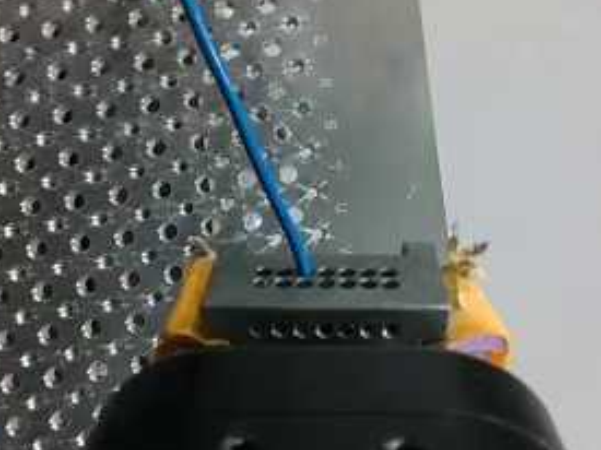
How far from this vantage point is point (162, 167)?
0.313 metres

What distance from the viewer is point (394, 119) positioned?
0.316 meters

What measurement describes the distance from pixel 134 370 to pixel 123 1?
0.174m

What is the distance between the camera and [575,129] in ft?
1.050

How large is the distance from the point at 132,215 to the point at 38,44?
3.56 inches

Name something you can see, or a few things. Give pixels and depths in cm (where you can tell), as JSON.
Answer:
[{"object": "table", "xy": [376, 103], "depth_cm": 31.6}, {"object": "blue cable", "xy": [245, 136]}, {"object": "connector", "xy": [322, 285]}]

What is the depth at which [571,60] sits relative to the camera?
32.1 centimetres

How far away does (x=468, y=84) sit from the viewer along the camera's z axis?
0.320 metres

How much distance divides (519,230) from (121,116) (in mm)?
199

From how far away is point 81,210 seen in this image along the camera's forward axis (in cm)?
31.1

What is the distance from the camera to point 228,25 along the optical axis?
0.316 meters

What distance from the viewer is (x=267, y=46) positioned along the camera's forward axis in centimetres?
31.9

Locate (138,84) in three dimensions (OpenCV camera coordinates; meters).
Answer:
(-0.076, -0.066, 0.314)

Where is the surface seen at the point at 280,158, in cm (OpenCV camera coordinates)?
(-0.9, -3.2, 31.4)
